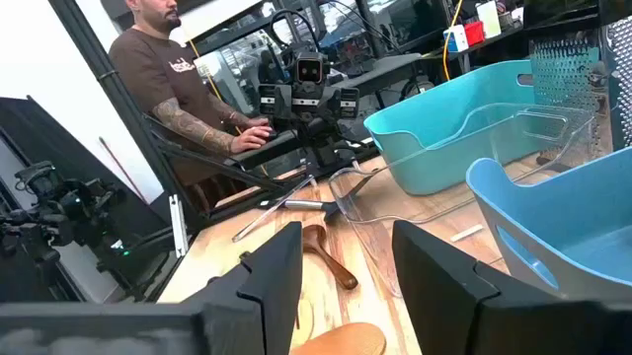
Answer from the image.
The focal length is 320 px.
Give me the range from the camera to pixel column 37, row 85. 2758 millimetres.
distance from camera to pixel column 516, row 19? 2313 millimetres.
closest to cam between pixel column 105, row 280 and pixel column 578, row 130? Pixel column 578, row 130.
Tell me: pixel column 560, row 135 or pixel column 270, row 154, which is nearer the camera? Pixel column 560, row 135.
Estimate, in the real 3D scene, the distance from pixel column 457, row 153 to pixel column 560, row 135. 123 millimetres.
